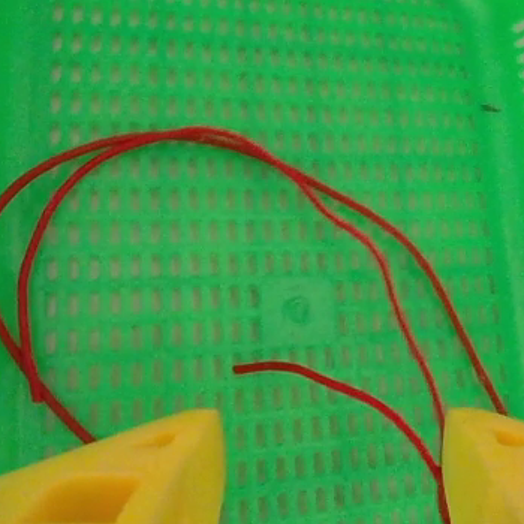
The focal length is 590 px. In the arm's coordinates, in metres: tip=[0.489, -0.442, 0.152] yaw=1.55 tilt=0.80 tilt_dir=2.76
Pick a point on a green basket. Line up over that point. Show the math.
Green basket: at (511, 50)
Where the gripper would land: (214, 412)
Gap right in the picture ≈ 0.120 m
Gap up in the picture ≈ 0.150 m
Picture right, in the arm's axes = (cos(yaw), sin(yaw)) = (cos(1.55), sin(1.55)) = (0.021, 1.000)
Picture up, in the arm's axes = (-sin(yaw), cos(yaw)) = (-1.000, 0.021)
Move = gap right × picture right + gap up × picture up = 0.120 × (0.021, 1.000) + 0.150 × (-1.000, 0.021) = (-0.147, 0.123) m
New position = tip + move = (0.489, -0.442) + (-0.147, 0.123) = (0.342, -0.319) m
Distance to move = √((-0.147)² + 0.123²) = 0.192 m
Lined up already (within 0.02 m)? 0.192 ≥ 0.02, so no
